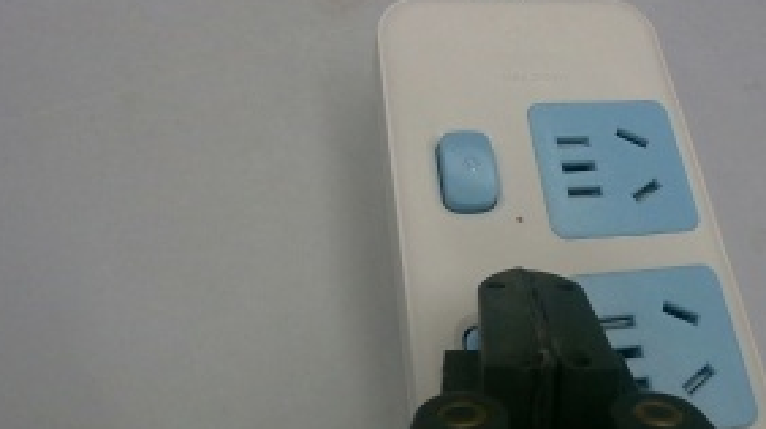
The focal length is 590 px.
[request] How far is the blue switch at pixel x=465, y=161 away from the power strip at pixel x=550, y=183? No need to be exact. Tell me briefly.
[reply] ~0.02 m
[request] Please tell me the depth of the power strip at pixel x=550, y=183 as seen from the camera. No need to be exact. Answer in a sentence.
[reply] It's roughly 0.13 m from the lens.
